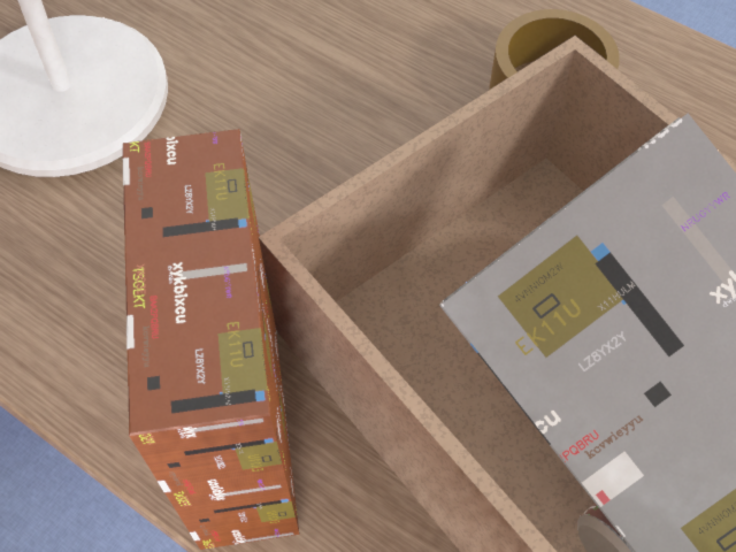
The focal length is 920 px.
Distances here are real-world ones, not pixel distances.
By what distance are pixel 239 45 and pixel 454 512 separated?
1.467 feet

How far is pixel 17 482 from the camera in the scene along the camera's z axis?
152.4 centimetres

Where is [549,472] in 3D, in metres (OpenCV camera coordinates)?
(0.115, 0.125, 0.586)

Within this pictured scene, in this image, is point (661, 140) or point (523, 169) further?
point (523, 169)

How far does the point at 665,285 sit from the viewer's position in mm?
497

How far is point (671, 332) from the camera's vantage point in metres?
0.50

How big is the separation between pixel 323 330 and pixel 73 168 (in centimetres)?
28.1

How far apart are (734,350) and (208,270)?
282 mm

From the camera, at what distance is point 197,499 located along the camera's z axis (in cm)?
48.2

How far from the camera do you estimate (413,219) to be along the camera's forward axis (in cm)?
63.6

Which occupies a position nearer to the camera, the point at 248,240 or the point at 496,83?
the point at 248,240

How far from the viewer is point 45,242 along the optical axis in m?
0.68

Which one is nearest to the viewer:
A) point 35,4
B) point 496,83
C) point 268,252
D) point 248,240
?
point 248,240

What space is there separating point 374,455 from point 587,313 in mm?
176

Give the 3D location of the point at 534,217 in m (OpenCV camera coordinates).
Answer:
(0.124, -0.043, 0.686)

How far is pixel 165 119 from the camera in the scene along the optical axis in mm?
739

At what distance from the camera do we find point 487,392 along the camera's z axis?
0.61 metres
